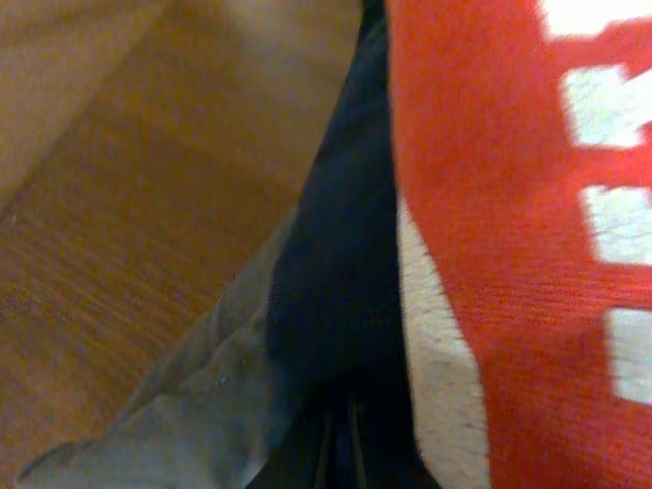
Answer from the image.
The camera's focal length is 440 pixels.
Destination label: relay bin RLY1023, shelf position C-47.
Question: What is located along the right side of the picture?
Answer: Red fabric with white markings

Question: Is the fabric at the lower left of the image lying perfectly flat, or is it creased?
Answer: The fabric at the lower left is creased.

Question: I'd like to know the distance between the spot at (127,395) and the spot @ (72,204).
Answer: 4.3 inches.

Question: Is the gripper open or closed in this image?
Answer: It cannot be determined, as the gripper is not clearly visible in this image.

Question: Tell me the distance from the camera to the spot @ (72,204).
Answer: 9.4 inches.

Question: Give me the direct distance from the spot at (159,44) to the spot at (129,177).
Answer: 3.6 inches.

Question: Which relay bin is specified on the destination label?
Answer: RLY1023

Question: what depth is the spot at (64,443) at
Answer: 7.5 inches.

